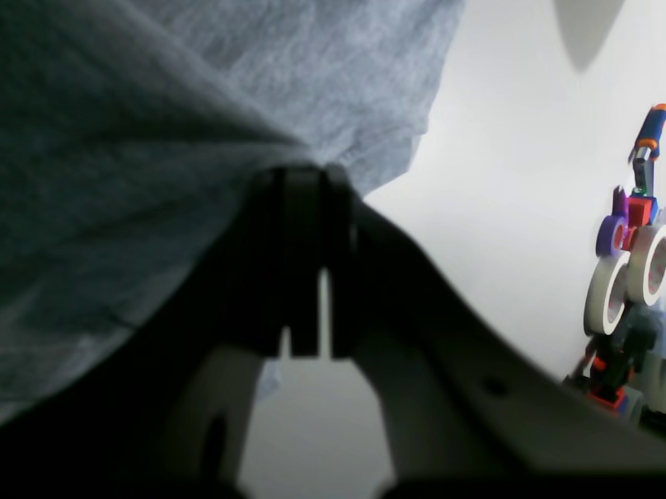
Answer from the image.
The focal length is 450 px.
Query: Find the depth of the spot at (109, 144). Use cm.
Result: Depth: 12.8 cm.
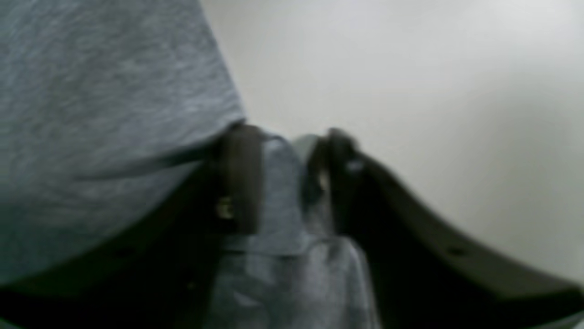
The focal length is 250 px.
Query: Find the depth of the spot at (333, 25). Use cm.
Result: Depth: 10.6 cm.
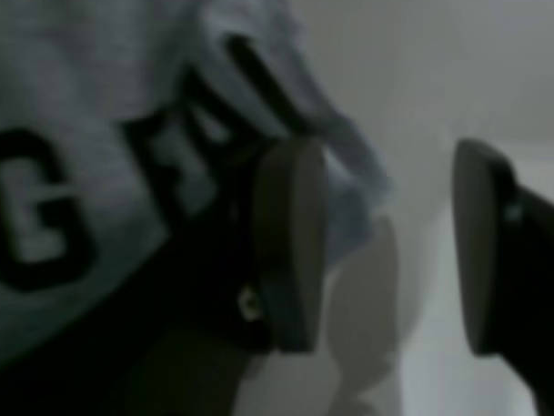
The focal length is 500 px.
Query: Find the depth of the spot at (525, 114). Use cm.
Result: Depth: 13.2 cm.
